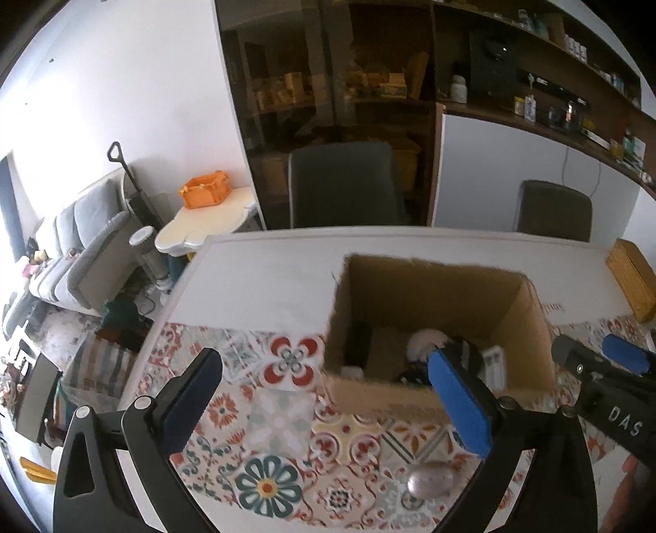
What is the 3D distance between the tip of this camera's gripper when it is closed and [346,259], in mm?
167

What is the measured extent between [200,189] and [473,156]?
4.662 feet

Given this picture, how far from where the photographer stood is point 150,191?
1.559m

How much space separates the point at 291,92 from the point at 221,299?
923 millimetres

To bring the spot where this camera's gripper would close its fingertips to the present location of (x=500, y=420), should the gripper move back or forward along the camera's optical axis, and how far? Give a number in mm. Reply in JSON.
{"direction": "back", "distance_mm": 74}

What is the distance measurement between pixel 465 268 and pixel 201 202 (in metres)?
1.506

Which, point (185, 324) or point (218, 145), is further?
point (218, 145)

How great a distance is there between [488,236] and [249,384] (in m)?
0.614

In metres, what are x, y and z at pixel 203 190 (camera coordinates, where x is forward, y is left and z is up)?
(1.297, 0.718, 0.520)

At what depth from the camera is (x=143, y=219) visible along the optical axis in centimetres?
144.5

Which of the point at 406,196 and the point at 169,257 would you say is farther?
the point at 169,257

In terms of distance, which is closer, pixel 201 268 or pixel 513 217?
pixel 201 268

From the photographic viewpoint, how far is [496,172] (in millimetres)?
805

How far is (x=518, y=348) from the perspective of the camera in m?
0.240

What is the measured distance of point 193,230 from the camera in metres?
1.204

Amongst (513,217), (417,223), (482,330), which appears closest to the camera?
(482,330)

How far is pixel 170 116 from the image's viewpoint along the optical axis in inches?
45.38

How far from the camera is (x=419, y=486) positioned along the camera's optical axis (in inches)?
7.90

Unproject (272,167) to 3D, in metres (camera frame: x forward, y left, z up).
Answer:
(1.121, 0.259, 0.543)

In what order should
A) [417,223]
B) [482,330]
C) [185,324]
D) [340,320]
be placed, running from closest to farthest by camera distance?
1. [340,320]
2. [482,330]
3. [185,324]
4. [417,223]

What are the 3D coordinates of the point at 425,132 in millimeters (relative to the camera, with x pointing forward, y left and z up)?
(937, -452, 661)

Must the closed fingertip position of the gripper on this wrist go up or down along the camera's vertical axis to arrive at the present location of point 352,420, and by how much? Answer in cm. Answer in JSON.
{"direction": "down", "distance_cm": 15.3}

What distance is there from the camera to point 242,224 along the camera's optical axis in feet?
3.849

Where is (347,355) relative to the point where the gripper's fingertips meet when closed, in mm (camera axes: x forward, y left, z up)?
(203, -30, -71)

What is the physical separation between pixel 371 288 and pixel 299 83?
0.997m

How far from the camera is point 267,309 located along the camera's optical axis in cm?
45.0

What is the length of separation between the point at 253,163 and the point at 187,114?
28.25 inches
